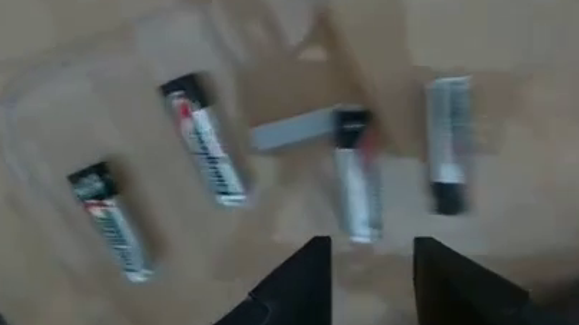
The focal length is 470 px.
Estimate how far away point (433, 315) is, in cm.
9.3
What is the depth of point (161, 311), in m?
0.203
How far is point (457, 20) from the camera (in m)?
0.158
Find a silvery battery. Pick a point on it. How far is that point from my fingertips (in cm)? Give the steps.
Where the fingertips would meet: at (375, 251), depth ≈ 10.9 cm
Silvery battery: at (92, 182), depth ≈ 18.0 cm
Forward = object depth − fingertip depth = 18.0 − 10.9 = 7.1 cm
Right of the fingertips ≈ -10.3 cm
Down from the fingertips ≈ -1.4 cm
Total distance = √(forward² + right² + down²) = √(7.1² + (-10.3)² + (-1.4)²) = 12.6 cm
